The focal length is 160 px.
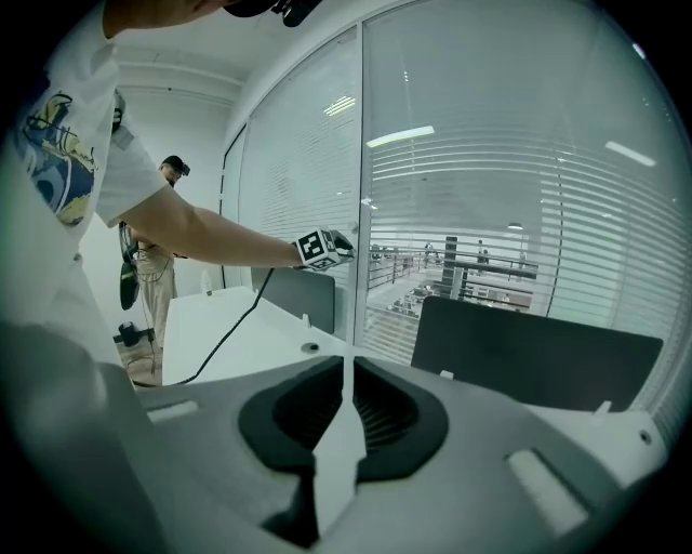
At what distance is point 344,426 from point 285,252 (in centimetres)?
40.5

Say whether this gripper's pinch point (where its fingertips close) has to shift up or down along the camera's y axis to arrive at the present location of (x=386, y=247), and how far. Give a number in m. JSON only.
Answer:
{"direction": "up", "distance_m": 0.137}

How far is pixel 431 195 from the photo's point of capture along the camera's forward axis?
374 millimetres

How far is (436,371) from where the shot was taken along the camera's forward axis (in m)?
0.38

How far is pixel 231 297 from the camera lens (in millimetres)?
1020

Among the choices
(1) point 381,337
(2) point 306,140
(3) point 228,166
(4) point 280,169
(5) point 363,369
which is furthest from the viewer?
(3) point 228,166

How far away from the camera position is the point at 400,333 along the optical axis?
473 mm

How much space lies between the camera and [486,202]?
0.30 metres

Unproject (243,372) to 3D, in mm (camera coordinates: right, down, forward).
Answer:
(-314, 297, 406)

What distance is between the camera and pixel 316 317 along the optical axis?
66.8 centimetres

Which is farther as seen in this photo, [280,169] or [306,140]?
[280,169]

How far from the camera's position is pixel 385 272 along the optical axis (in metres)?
0.49

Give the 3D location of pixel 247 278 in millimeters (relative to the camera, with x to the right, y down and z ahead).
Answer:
(-828, 27, 1232)

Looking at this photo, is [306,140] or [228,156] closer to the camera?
[306,140]

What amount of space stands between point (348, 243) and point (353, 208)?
0.408 feet

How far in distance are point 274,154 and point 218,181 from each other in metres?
1.71

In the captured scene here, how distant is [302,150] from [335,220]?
0.43 metres

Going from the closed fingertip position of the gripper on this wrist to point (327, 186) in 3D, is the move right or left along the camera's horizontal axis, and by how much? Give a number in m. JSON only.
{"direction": "left", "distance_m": 0.069}

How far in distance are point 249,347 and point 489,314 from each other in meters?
0.74

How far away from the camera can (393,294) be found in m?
0.48

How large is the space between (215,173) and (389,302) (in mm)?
2729

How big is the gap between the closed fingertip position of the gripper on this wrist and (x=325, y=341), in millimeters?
536

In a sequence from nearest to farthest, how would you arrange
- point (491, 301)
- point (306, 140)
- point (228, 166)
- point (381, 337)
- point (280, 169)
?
point (491, 301) → point (381, 337) → point (306, 140) → point (280, 169) → point (228, 166)

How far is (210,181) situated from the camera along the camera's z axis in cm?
166.1

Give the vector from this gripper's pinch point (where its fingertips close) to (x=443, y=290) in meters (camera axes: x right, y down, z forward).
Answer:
(0.258, -0.014, 0.280)

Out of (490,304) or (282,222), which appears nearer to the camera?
(490,304)

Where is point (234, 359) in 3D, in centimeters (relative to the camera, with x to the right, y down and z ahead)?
(-38.1, 28.6, 45.2)
